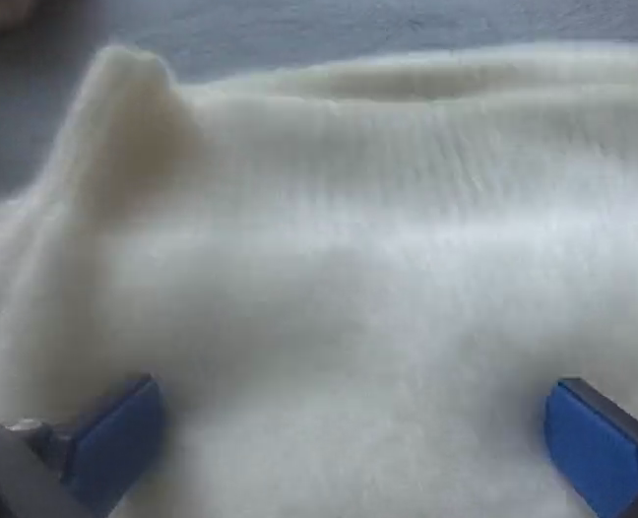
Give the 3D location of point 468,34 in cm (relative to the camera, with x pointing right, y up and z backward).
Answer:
(6.4, 9.6, -30.4)

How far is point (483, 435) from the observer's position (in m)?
0.15

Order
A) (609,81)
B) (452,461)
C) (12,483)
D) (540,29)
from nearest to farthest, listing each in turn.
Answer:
(12,483) < (452,461) < (609,81) < (540,29)

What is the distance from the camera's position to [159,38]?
0.29 metres

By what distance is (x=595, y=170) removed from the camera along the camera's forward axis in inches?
8.58

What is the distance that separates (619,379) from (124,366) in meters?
0.11

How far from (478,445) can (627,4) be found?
0.28 metres

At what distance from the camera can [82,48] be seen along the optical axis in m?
0.28

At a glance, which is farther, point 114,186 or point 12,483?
point 114,186

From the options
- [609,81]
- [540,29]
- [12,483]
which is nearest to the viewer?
[12,483]

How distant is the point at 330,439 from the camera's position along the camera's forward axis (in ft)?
0.50

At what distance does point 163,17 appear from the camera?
0.992 feet

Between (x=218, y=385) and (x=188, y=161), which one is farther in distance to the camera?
(x=188, y=161)

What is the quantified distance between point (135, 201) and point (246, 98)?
2.09 inches

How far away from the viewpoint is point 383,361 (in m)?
0.17

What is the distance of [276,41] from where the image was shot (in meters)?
0.29

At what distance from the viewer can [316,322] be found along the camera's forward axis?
0.17m

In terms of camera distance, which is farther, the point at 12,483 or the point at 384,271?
the point at 384,271

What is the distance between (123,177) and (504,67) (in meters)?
0.14

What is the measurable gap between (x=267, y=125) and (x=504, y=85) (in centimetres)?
8.6

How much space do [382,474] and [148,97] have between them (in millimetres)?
130

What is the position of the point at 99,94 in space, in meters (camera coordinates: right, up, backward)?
(-0.065, 0.048, -0.208)

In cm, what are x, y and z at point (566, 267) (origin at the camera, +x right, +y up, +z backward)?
(6.3, -0.3, -18.1)
